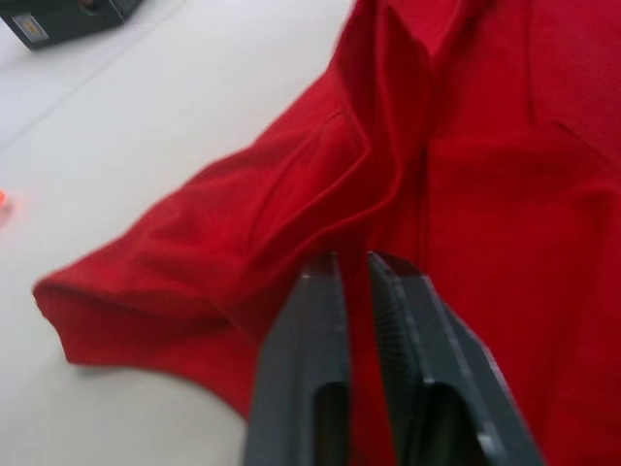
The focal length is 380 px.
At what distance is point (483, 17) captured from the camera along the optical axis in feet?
0.656

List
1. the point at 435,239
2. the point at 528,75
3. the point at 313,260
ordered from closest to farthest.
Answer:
1. the point at 313,260
2. the point at 435,239
3. the point at 528,75

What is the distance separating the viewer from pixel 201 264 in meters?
0.115

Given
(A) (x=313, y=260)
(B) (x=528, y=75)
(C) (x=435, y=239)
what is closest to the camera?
(A) (x=313, y=260)

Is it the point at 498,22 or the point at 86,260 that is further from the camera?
the point at 498,22

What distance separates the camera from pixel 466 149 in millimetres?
135

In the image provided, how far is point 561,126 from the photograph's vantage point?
140mm

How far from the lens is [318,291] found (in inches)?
2.94

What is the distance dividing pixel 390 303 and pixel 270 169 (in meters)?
0.086

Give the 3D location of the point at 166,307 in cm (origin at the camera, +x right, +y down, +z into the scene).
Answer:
(-4.5, 2.3, 11.8)

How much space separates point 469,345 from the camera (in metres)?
0.064

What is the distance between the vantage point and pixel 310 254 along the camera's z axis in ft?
0.315

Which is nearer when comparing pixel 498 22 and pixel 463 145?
pixel 463 145

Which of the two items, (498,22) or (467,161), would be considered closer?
(467,161)

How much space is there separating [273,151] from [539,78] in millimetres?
119

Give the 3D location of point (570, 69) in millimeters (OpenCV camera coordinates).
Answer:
(112, -70, 163)

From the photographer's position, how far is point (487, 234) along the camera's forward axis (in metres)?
0.117

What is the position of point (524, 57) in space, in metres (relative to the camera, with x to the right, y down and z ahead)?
(0.098, -0.080, 0.174)

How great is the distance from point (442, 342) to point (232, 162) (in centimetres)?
11.2

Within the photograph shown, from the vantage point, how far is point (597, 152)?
0.425 feet

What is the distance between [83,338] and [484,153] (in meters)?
0.156

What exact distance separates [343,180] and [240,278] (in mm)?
39

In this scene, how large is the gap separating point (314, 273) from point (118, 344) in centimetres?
9.1
